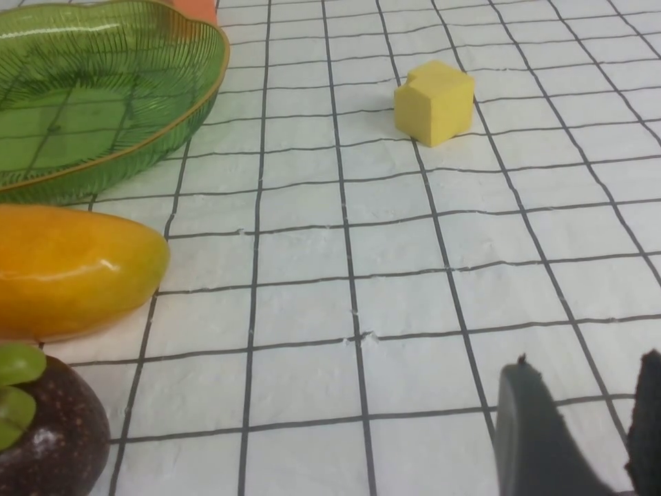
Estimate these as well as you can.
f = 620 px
[INFO] foreground pick, the surface at column 617, row 220 vs the surface at column 325, row 472: the surface at column 325, row 472
[INFO] d(the surface at column 605, row 144, the surface at column 641, row 322): 0.14 m
[INFO] the surface at column 74, row 229 depth: 0.28 m
[INFO] the surface at column 605, row 144 distance to camera: 0.36 m
